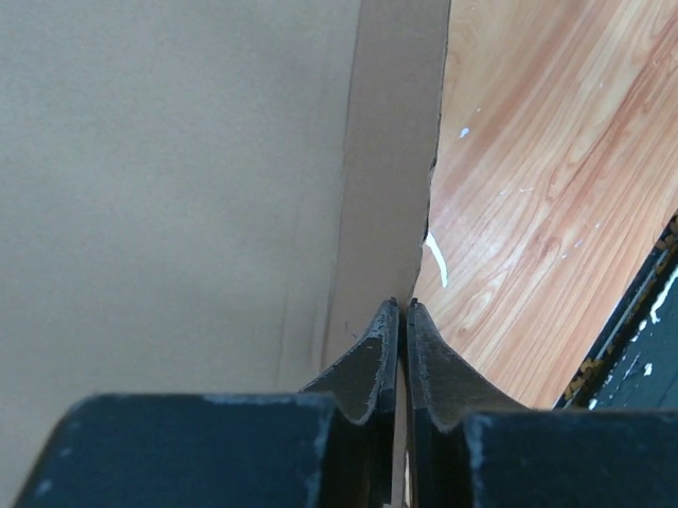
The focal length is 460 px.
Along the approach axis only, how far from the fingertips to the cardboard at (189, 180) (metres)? 0.076 metres
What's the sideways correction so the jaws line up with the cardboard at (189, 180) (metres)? left 0.098 metres
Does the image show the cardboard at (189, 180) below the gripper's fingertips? no
